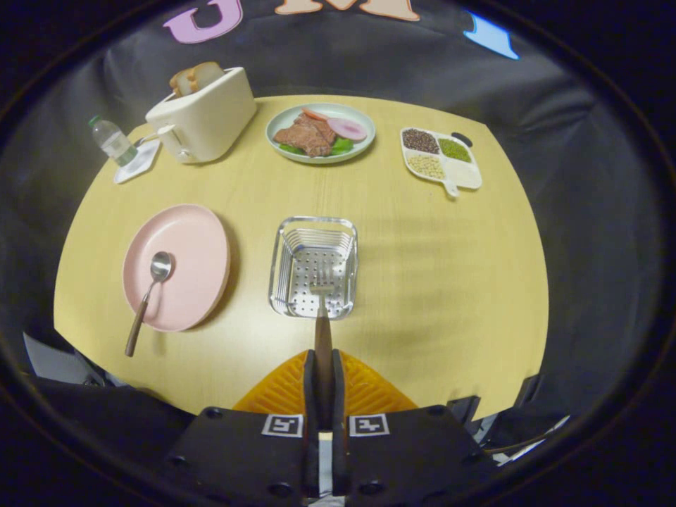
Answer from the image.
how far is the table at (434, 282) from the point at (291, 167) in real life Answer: 31.6 cm
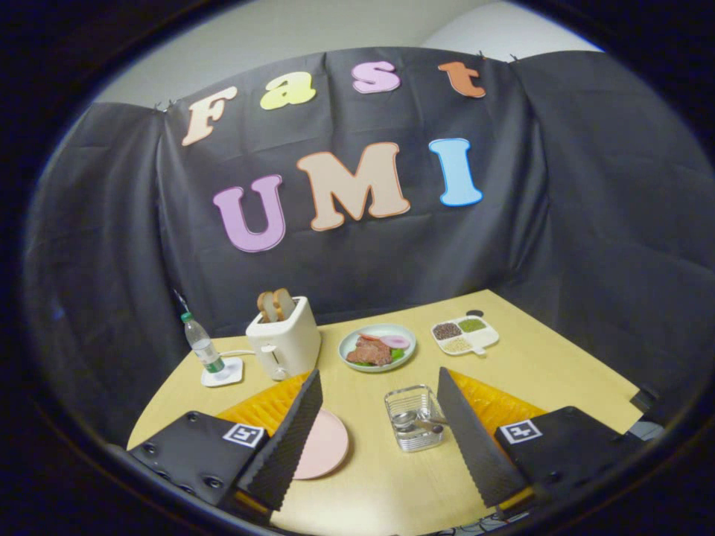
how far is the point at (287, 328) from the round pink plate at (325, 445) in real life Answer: 29.6 cm
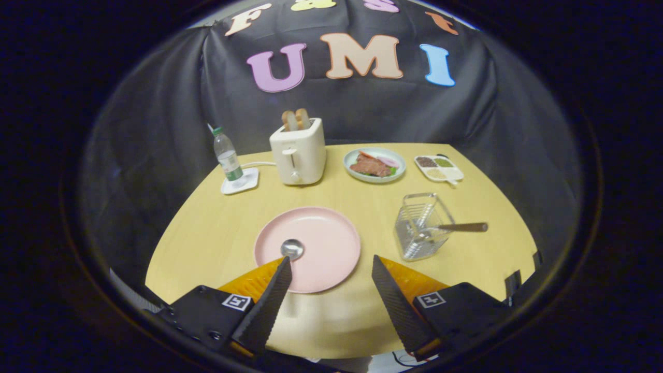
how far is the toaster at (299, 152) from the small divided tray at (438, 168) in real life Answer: 46.3 cm
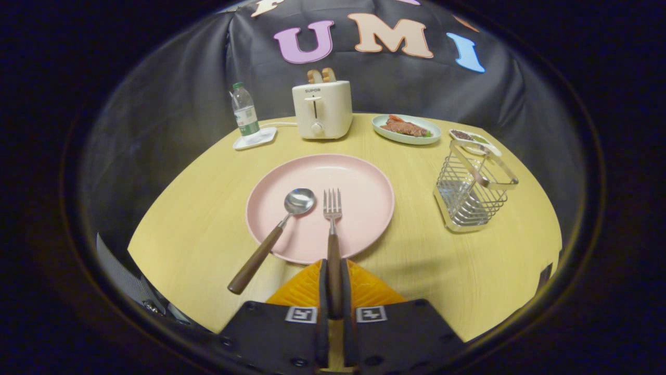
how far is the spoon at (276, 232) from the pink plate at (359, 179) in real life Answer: 16.9 cm
